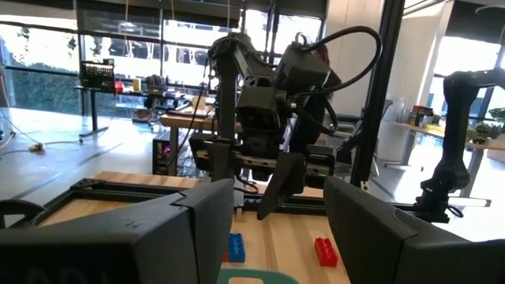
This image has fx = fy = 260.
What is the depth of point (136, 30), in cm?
402.0
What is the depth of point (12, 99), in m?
4.024
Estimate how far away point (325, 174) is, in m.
0.299
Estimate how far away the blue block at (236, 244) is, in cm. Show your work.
Real size ≈ 6.0 cm
Endpoints: (236, 233), (236, 262)
Size in pixels = 262 - 233 = 29 px
Depth = focal length × real size / size in pixels = 260 × 6.0 / 29 = 53.8 cm
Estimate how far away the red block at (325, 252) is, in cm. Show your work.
Real size ≈ 5.9 cm
Endpoints: (320, 238), (330, 266)
Size in pixels = √((330 - 320)² + (266 - 238)²) = 30 px
Depth = focal length × real size / size in pixels = 260 × 5.9 / 30 = 51.1 cm
